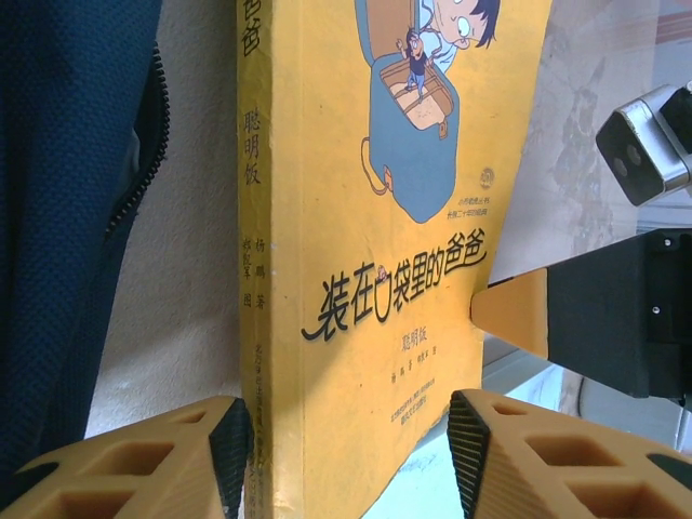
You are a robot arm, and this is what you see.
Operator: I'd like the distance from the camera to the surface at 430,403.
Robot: 16.8 centimetres
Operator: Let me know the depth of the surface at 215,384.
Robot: 12.4 centimetres
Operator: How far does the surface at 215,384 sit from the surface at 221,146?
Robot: 6.8 centimetres
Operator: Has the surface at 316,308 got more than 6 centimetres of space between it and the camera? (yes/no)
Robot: Yes
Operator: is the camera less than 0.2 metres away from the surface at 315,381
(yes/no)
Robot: Yes
